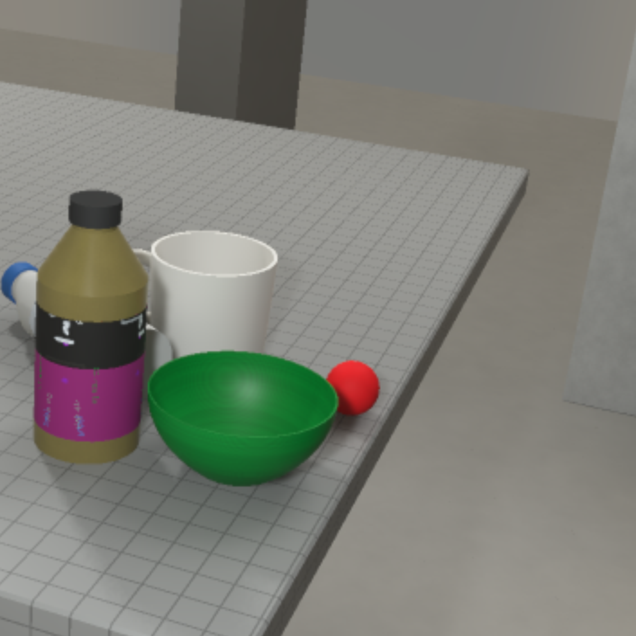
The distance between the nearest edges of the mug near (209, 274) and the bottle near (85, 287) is 7 centimetres.
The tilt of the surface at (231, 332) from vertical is 3°.
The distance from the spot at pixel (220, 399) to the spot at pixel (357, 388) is 9 centimetres.
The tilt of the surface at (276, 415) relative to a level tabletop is 51°.
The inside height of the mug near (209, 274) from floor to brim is 7 centimetres.
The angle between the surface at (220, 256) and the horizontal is 87°.
